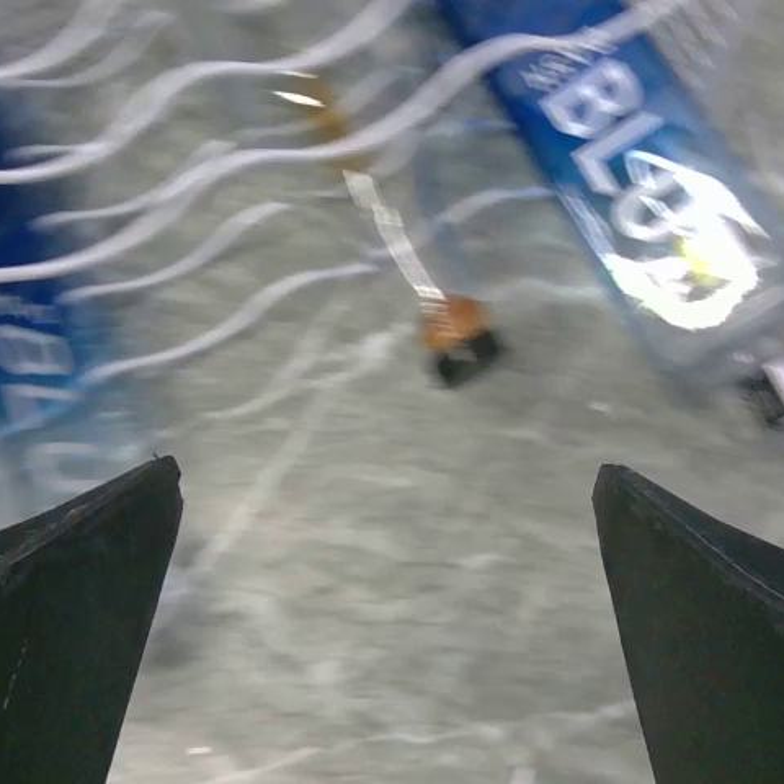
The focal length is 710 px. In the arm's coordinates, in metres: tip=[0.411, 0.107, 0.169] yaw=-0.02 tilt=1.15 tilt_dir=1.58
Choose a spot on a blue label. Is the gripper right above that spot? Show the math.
Blue label: pixel (639, 182)
Where the gripper would land: (423, 536)
Gap right in the picture ≈ 0.084 m
Gap up in the picture ≈ 0.121 m
Picture right, in the arm's axes = (cos(yaw), sin(yaw)) = (cos(-0.02), sin(-0.02)) = (1.000, -0.020)
Picture up, in the arm's axes = (-sin(yaw), cos(yaw)) = (0.020, 1.000)
Move = gap right * picture right + gap up * picture up = 0.084 * (1.000, -0.020) + 0.121 * (0.020, 1.000) = (0.086, 0.119) m
Target = tip + move = (0.411, 0.107) + (0.086, 0.119) = (0.497, 0.226) m
Length of the move = sqrt(0.086^2 + 0.119^2) = 0.147 m
Lined up (within 0.02 m)? 0.147 >= 0.02, so no
